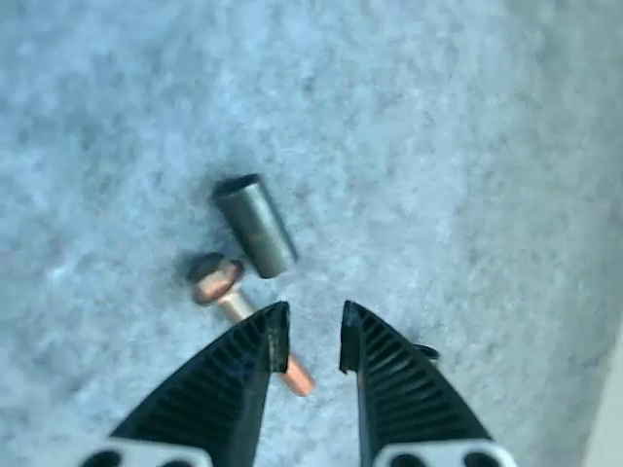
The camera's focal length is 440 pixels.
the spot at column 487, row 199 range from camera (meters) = 0.236
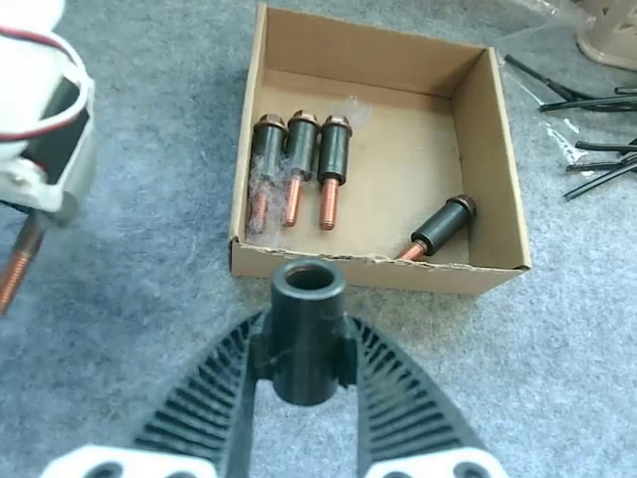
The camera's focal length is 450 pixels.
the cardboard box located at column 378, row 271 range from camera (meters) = 0.231
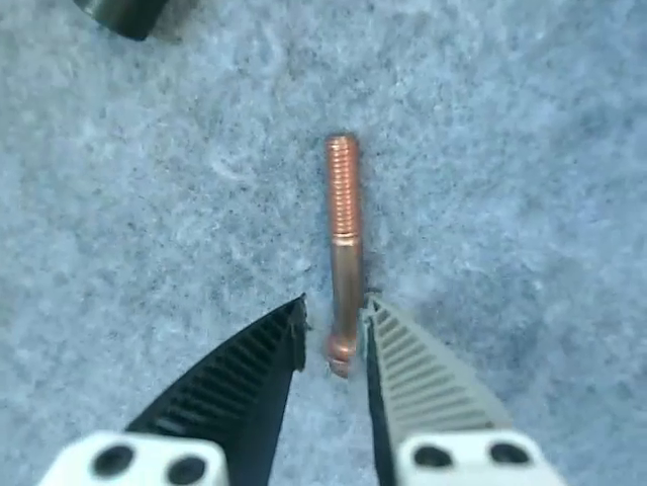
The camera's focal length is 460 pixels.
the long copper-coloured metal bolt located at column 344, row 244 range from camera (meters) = 0.130
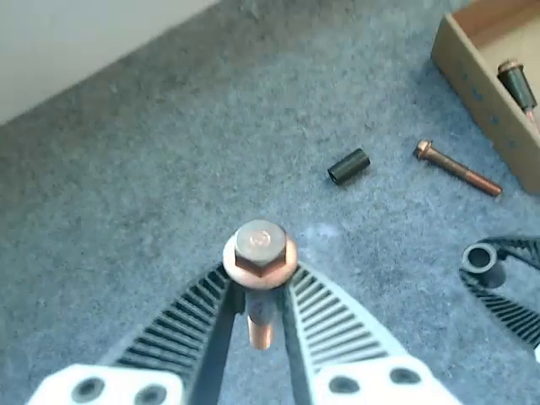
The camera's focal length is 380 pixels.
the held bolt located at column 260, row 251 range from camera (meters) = 0.110
